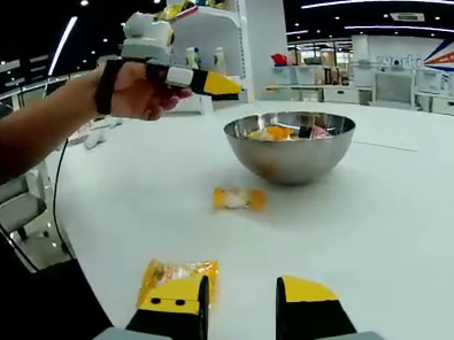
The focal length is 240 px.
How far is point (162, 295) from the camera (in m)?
0.080
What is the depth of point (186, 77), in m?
0.300
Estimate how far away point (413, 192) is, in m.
0.290
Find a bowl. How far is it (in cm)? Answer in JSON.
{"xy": [301, 160], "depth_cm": 28.8}
